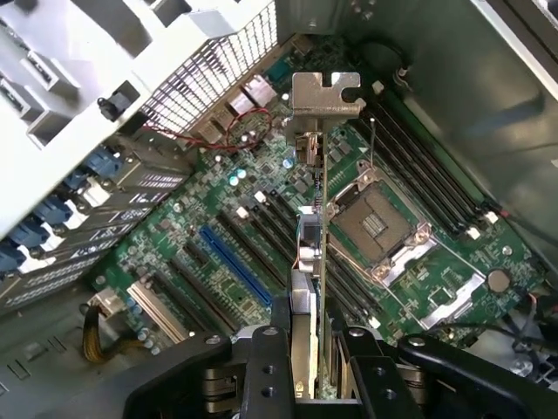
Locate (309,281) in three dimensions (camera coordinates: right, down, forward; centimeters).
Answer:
(1.3, 3.0, 15.0)

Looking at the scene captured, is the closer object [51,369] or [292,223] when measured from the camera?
[51,369]

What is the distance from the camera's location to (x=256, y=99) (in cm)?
27.4

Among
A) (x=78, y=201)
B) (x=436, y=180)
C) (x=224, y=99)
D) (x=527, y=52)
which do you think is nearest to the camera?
(x=527, y=52)

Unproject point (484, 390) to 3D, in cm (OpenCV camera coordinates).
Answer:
(5.0, 4.3, 8.2)

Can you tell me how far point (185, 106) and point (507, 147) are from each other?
219mm

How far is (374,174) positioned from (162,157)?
0.583ft

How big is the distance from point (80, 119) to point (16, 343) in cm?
17.1

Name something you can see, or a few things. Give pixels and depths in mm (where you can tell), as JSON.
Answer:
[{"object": "CPU socket", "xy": [376, 223], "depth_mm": 306}, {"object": "gpu", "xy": [317, 217]}]

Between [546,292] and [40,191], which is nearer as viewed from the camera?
[40,191]

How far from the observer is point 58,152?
0.16m

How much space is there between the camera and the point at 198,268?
0.31m

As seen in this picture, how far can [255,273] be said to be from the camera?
0.31 metres

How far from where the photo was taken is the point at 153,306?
0.999ft

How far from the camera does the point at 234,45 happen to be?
21.4cm

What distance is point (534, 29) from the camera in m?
0.15

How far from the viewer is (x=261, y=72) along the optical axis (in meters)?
0.28

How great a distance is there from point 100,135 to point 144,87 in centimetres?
3.0
